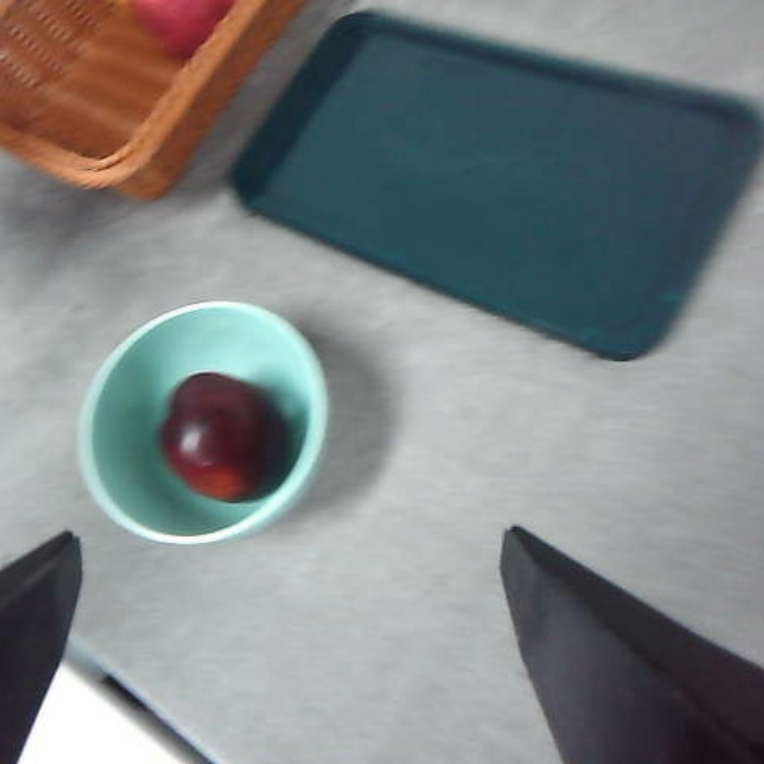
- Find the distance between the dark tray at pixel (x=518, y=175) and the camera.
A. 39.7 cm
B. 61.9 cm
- A
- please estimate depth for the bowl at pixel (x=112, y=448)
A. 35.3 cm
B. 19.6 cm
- A
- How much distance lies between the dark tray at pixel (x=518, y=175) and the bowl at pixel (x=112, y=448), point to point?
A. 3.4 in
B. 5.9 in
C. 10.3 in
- C
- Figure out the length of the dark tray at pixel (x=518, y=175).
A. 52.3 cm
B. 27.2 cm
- B
